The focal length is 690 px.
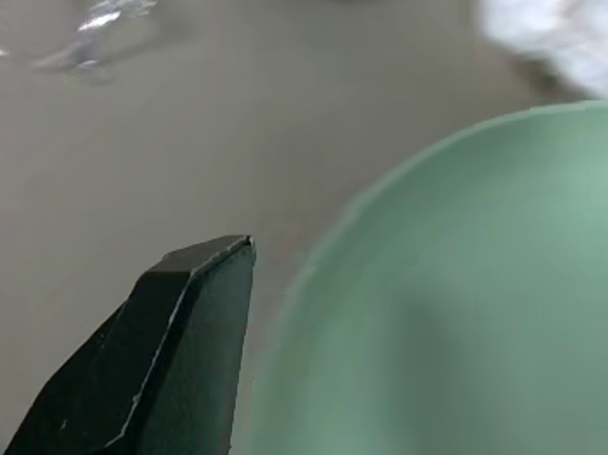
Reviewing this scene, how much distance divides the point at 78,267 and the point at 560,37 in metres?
0.15

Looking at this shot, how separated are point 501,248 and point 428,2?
8.7 cm

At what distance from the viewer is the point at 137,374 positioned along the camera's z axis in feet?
0.22

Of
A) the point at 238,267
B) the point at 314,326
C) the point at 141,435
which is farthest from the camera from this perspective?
the point at 314,326

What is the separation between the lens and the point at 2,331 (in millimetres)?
177

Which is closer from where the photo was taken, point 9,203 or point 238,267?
point 238,267

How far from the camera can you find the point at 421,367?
17.1 cm

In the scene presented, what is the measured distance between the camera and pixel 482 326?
17.7 centimetres

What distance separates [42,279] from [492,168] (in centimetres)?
12.3

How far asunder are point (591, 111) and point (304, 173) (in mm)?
82

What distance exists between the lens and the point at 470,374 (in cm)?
17.1

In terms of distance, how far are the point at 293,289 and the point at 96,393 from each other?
10.2 cm

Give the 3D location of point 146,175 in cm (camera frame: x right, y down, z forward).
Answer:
(-4.4, -1.5, 19.4)

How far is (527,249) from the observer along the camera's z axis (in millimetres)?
186

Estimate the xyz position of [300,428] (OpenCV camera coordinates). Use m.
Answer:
(0.000, 0.046, 0.161)

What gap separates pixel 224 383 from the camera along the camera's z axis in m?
0.09

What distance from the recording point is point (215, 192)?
19.1 cm

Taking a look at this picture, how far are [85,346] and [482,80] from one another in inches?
6.57

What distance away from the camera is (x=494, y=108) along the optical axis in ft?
0.67

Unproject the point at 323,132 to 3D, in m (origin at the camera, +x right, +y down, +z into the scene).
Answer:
(0.006, -0.028, 0.199)

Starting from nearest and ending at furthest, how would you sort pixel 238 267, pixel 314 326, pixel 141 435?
pixel 141 435
pixel 238 267
pixel 314 326

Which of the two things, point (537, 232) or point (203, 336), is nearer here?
point (203, 336)

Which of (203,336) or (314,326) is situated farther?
(314,326)
